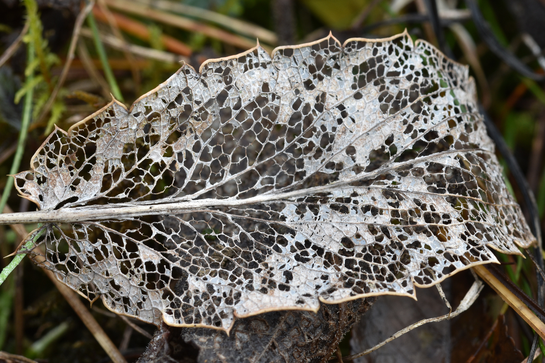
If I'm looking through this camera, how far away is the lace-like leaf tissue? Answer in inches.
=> 2.5 in or so.
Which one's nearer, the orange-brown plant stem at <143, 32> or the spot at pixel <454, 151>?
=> The spot at pixel <454, 151> is closer.
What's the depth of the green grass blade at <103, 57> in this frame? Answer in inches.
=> Somewhere near 3.2 in.
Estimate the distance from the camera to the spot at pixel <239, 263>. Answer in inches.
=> Depth: 2.4 in.
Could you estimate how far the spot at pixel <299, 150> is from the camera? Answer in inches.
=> Its depth is about 2.5 in.
